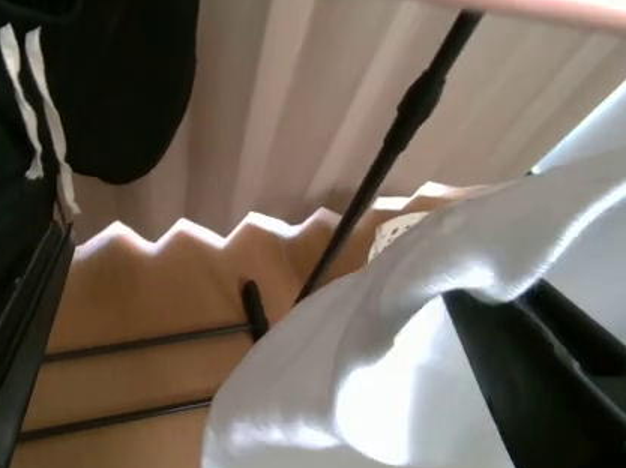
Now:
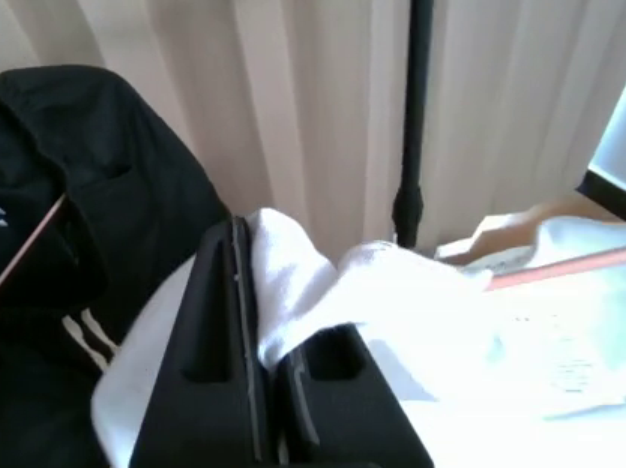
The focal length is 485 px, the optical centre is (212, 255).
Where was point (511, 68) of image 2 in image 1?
[533, 31]
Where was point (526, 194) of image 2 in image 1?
[471, 172]
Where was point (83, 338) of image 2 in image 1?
[18, 73]
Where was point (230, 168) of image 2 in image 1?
[227, 6]
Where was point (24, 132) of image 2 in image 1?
out of view
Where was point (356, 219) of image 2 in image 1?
[322, 129]
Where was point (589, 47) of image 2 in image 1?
[601, 46]
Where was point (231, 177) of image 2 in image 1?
[224, 18]
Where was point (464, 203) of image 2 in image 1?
[423, 156]
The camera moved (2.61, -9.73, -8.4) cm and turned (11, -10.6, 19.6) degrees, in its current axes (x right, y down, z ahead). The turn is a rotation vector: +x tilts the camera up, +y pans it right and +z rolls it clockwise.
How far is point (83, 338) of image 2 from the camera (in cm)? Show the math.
Match in image 1: (18, 73)
Lens distortion: small
Corrected for the turn = (18, 73) rotated by (-11, 10.6, -19.6) degrees = (91, 232)
Shift in y = 232 - 338 = -106 px
Pixels from centre = 232 - 255 = -23 px
Depth = (focal length · move down - pixels from centre · move ahead) / shift = (485 · (-9.73) - (-23) · (-8.4)) / (-106) = (-4719.05 - 193.2) / (-106) = -4912.25 / (-106) = 46.3 cm
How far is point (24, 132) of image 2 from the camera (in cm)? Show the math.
Match in image 1: out of view, so can't triangulate
Estimated depth ≈ 42.6 cm
